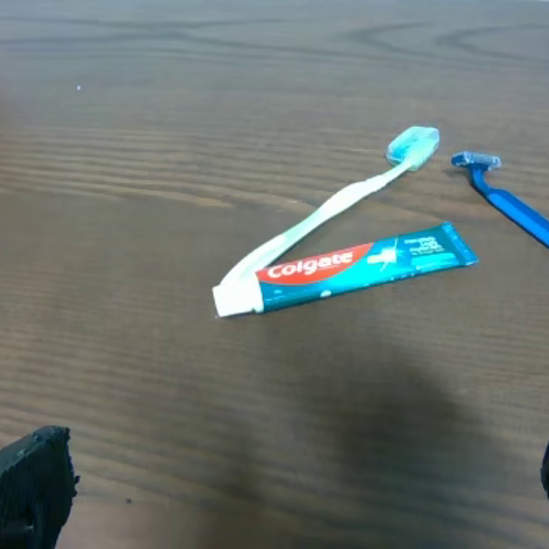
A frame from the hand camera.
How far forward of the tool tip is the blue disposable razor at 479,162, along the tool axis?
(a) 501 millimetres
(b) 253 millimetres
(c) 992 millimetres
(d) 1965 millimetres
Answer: (b) 253 millimetres
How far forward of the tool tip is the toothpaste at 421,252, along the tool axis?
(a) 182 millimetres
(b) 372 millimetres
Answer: (a) 182 millimetres
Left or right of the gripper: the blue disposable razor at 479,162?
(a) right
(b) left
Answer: (a) right
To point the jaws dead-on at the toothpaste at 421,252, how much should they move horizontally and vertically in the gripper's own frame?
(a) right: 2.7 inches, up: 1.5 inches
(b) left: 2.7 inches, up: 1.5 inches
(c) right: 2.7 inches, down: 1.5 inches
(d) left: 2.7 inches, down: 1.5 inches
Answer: (c) right: 2.7 inches, down: 1.5 inches
